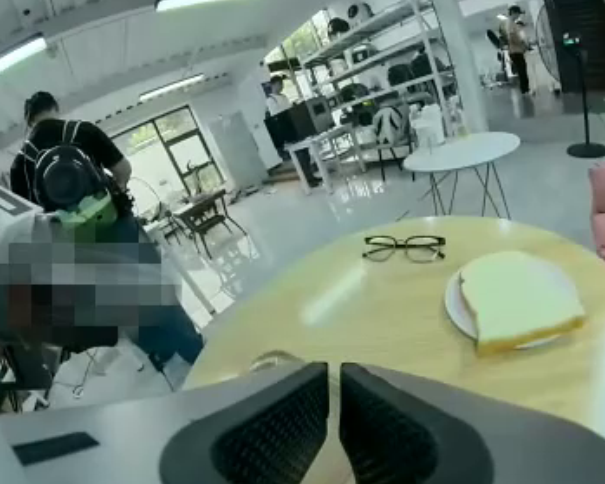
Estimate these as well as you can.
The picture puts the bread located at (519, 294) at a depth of 0.22 m.
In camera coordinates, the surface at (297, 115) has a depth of 3.22 m.
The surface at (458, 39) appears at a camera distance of 2.15 m.
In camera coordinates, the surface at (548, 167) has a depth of 1.70 m.
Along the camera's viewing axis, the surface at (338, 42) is 2.94 m out.
